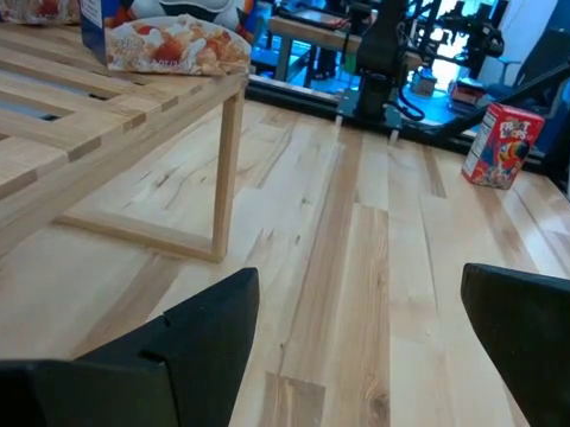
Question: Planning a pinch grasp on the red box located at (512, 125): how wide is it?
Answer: About 3.2 inches.

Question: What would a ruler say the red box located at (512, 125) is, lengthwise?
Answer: About 5.0 inches.

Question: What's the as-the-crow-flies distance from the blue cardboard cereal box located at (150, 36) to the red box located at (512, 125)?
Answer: About 21.7 inches.

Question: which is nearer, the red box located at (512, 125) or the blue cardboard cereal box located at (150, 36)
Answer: The blue cardboard cereal box.

